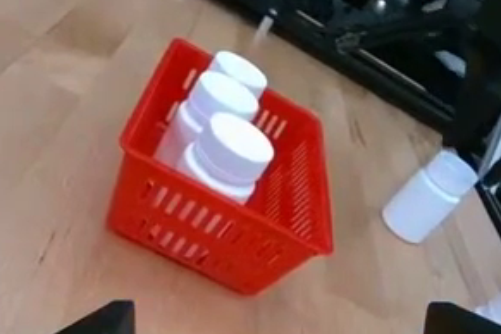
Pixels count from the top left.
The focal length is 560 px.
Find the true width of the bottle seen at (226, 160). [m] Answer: Best guess: 0.036 metres.
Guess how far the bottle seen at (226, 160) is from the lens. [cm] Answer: 27.4 centimetres or so.
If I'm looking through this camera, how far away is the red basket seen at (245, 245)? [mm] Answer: The red basket seen at (245, 245) sits about 285 millimetres away.
